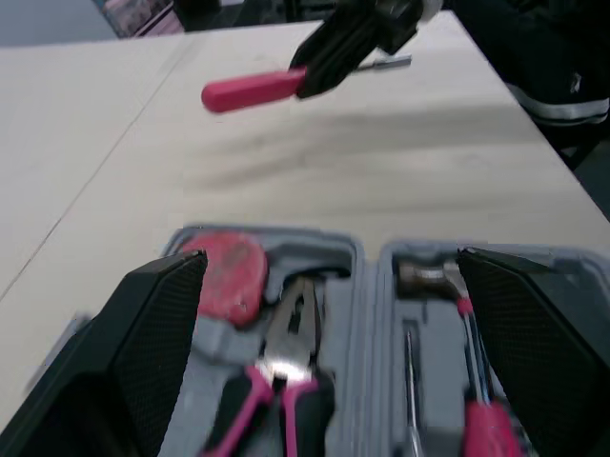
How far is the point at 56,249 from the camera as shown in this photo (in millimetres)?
304

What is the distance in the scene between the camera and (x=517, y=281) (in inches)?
2.91

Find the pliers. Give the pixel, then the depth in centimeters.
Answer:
(287, 357), 18.3 centimeters

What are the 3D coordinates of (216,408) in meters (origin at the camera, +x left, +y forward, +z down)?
(0.040, 0.174, 0.084)

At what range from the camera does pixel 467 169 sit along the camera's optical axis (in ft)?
0.96

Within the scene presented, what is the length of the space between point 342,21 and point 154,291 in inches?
9.84

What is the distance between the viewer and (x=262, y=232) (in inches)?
9.71

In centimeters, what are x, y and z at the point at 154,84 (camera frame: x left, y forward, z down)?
(20.8, 52.3, -20.6)

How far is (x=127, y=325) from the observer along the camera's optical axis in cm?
6.1

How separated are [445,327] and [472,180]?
14.1 cm

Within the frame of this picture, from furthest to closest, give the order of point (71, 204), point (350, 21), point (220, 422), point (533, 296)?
point (71, 204), point (350, 21), point (220, 422), point (533, 296)

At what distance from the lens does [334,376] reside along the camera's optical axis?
0.18 metres

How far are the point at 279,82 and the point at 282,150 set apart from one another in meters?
0.10

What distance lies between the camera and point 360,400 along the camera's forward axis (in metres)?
0.17

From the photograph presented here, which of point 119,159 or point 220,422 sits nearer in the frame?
point 220,422

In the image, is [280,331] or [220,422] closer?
[220,422]

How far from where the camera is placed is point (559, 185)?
26.7cm

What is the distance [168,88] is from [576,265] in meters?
0.49
